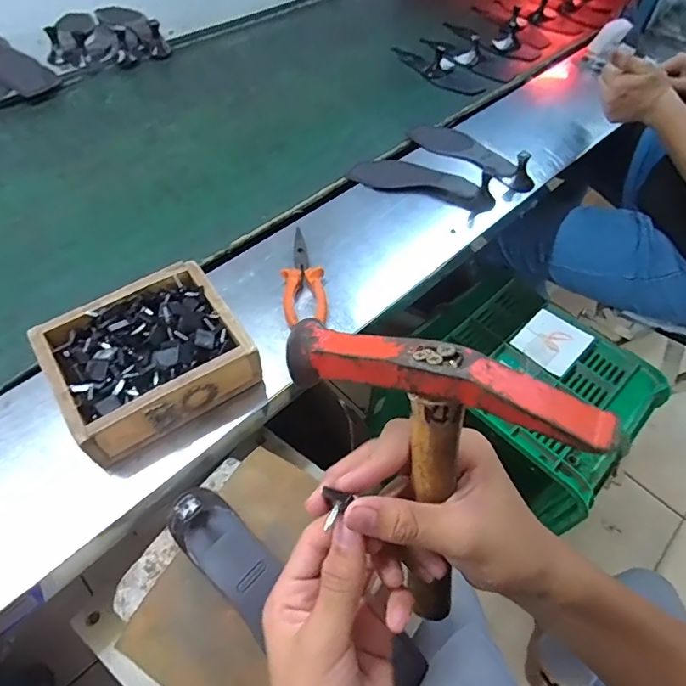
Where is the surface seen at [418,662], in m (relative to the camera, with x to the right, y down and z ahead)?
(0.057, 0.240, 0.356)

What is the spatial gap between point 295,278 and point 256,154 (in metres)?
0.327

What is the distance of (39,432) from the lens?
18.39 inches

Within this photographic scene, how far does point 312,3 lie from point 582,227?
0.843 m

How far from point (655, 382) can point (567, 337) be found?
16.3 cm

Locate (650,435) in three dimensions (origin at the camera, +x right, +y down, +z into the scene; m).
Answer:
(0.865, 0.259, 1.331)

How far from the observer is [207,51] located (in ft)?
3.282

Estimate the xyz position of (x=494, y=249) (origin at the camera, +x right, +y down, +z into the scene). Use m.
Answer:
(0.283, -0.175, 0.885)

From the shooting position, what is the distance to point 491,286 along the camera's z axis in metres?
0.920

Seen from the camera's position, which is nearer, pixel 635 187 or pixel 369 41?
pixel 635 187

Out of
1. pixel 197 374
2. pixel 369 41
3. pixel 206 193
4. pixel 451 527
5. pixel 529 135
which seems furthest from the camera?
pixel 369 41

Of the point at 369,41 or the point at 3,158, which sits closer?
the point at 3,158

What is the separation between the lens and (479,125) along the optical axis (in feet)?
2.630

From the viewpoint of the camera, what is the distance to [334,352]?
0.761 ft

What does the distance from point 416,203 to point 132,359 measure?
1.447 feet

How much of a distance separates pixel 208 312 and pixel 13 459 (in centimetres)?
23.0

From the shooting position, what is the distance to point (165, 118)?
2.701ft

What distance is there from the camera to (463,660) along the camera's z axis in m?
0.519

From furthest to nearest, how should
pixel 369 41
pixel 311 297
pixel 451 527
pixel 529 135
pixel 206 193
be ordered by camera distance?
pixel 369 41
pixel 529 135
pixel 206 193
pixel 311 297
pixel 451 527

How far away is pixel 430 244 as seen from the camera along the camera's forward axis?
0.655m

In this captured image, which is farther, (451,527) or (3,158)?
(3,158)

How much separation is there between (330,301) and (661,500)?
46.62 inches

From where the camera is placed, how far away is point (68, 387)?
43.9 centimetres
